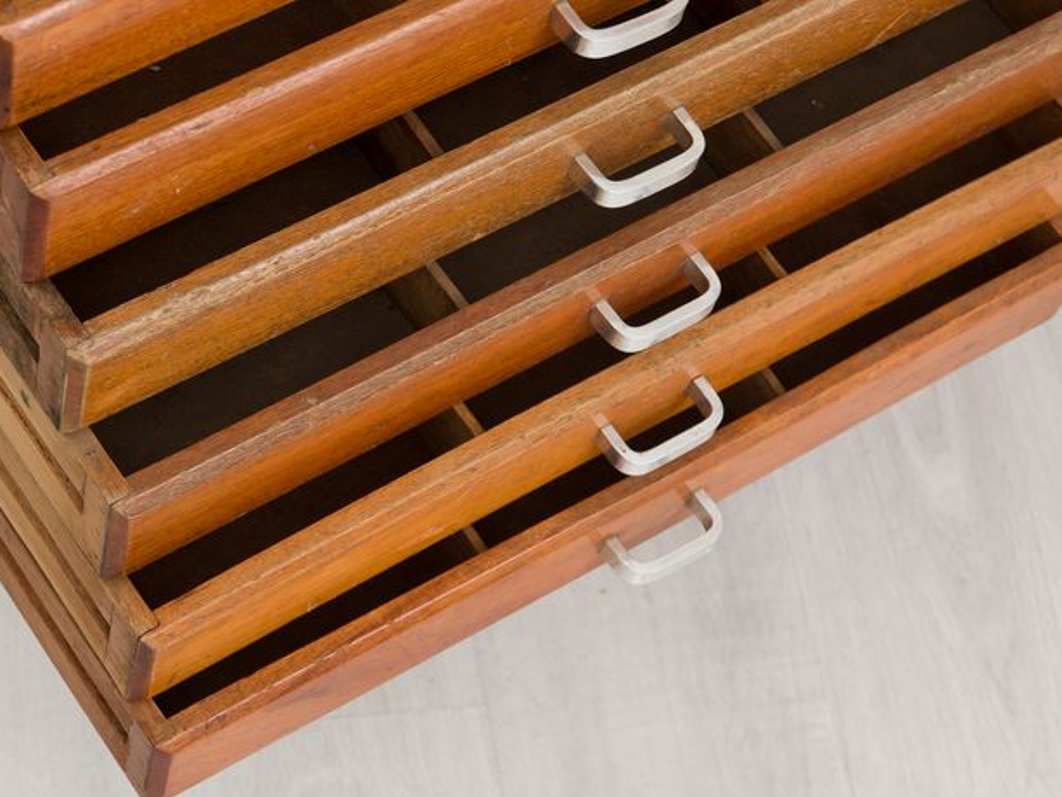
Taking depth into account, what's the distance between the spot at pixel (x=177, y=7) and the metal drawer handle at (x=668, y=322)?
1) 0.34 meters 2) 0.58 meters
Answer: 1)
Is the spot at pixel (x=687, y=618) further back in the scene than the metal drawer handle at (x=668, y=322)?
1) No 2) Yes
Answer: 2)
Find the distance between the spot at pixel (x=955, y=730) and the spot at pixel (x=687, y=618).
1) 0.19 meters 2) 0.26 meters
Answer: 1)
